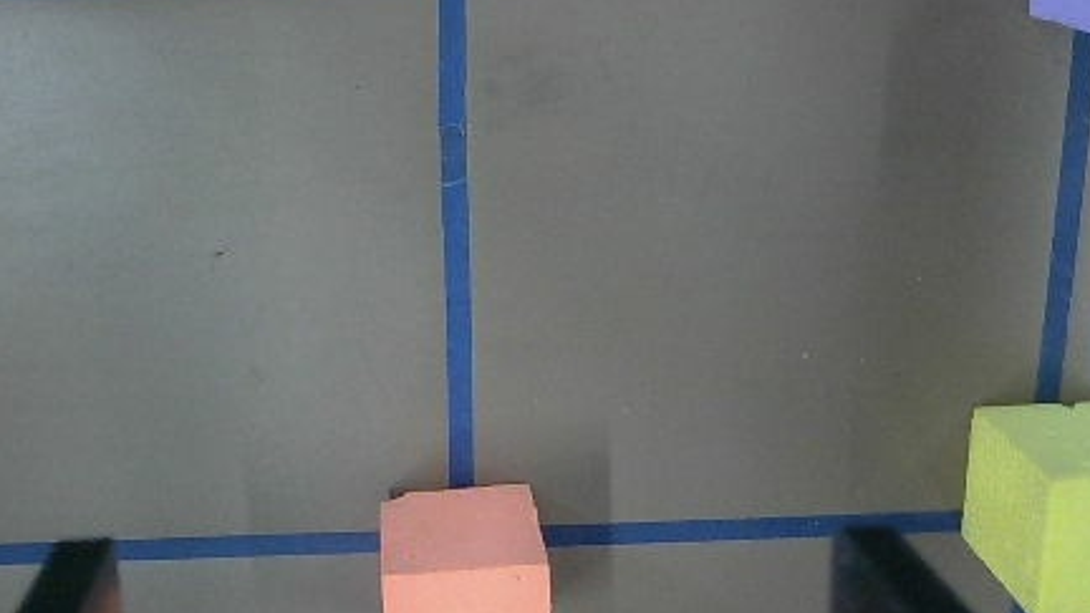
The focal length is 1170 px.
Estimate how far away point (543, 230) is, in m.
0.459
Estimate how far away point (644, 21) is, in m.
0.439
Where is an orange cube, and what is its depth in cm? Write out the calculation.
Position in the image: (462, 551)
Opposite edges: (385, 604), (548, 592)
Size in the image = √((548 - 385)² + (604 - 592)²) = 163 px
Actual size ≈ 6.0 cm
Depth = focal length · actual size / size in the image = 1170 · 6.0 / 163 = 43.1 cm
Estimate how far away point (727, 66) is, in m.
0.443
